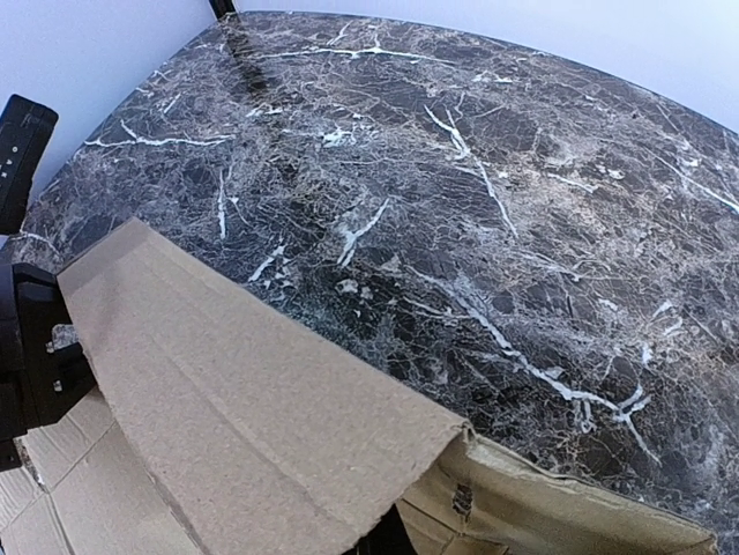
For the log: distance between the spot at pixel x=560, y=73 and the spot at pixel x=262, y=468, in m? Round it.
Roughly 0.47 meters
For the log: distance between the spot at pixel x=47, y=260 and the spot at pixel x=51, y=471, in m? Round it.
Roughly 0.30 meters
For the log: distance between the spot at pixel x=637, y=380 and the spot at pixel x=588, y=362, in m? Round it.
Roughly 0.04 meters
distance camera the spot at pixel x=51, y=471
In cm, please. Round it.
Roughly 17 centimeters
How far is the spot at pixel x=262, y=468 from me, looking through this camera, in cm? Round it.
Roughly 7 centimeters
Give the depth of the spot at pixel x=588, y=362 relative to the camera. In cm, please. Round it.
Roughly 23 centimeters
